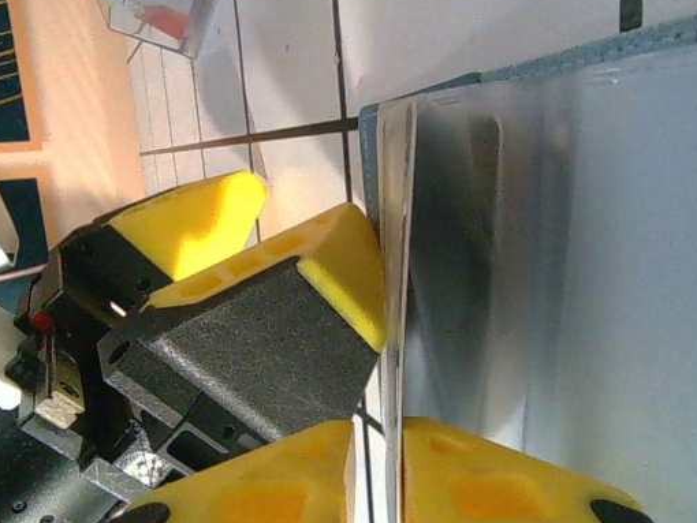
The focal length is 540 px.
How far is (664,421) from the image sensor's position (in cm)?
8.3

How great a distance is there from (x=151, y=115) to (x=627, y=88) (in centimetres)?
49.7

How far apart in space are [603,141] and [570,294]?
0.089 ft

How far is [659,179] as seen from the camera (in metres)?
0.077

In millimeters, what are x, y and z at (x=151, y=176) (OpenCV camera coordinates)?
(-204, -88, 561)

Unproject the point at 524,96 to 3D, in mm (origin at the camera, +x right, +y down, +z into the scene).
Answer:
(33, -31, 99)

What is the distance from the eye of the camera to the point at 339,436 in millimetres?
82

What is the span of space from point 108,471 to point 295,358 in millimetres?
57

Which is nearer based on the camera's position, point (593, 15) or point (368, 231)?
point (593, 15)

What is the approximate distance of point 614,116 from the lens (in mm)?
83

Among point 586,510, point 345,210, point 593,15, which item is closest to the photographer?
point 586,510

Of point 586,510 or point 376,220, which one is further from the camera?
point 376,220

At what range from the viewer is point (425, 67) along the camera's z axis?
129 millimetres

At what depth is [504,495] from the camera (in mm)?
69

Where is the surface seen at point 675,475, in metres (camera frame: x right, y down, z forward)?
(0.051, 0.034, 0.083)

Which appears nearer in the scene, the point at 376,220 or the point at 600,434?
the point at 600,434

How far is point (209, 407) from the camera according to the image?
0.124 m

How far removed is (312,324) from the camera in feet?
0.417

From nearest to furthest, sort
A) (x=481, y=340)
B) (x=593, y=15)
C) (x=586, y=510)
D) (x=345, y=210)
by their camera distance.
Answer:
(x=586, y=510), (x=593, y=15), (x=481, y=340), (x=345, y=210)

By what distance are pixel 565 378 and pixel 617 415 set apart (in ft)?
0.038

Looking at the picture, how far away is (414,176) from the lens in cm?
12.2

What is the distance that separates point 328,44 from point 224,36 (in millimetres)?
120

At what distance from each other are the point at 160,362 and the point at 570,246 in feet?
0.282
